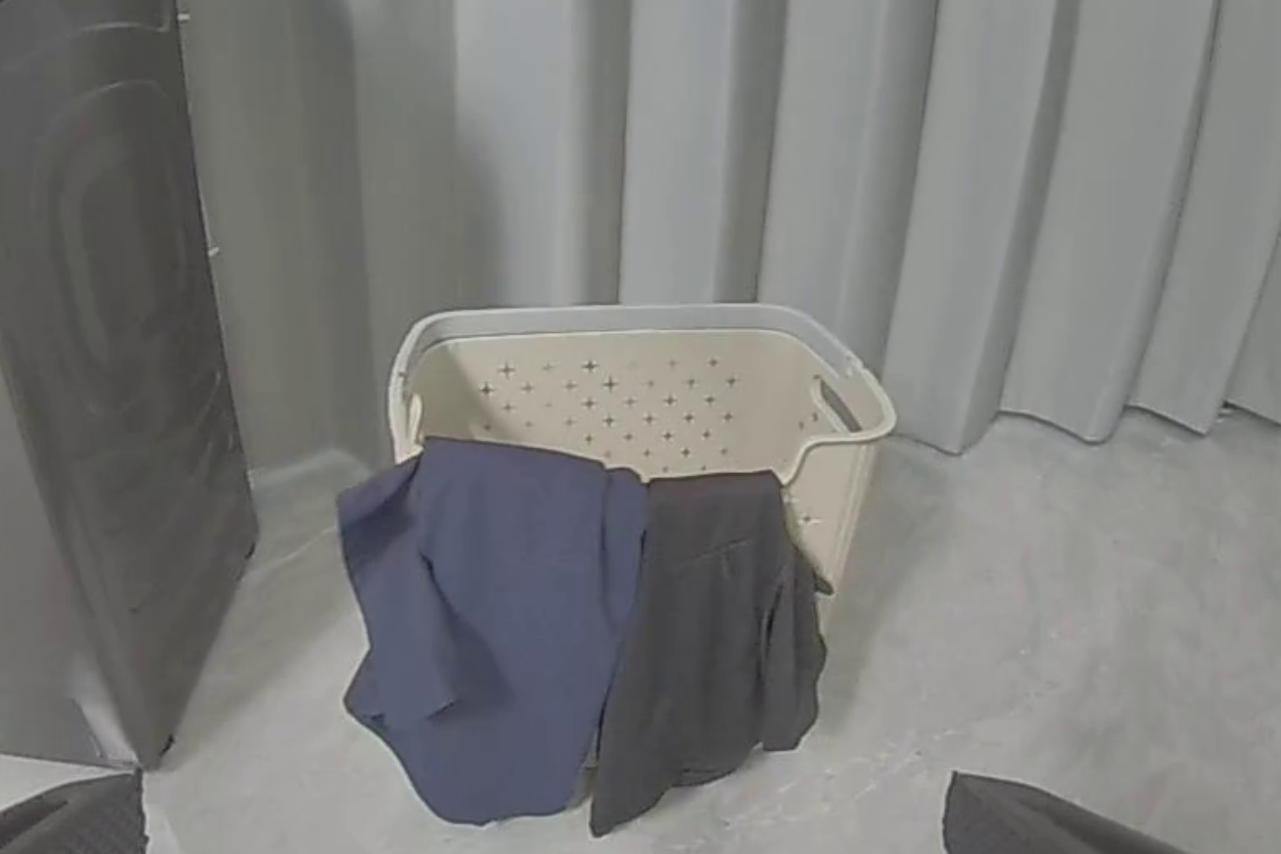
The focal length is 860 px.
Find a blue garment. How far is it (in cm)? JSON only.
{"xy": [493, 561], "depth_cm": 57.3}
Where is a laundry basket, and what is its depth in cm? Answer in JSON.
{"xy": [658, 393], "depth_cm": 83.7}
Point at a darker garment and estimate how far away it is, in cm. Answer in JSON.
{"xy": [725, 649], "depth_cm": 61.4}
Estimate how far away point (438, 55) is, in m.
0.995
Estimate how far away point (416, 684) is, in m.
0.561
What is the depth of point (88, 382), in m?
0.626
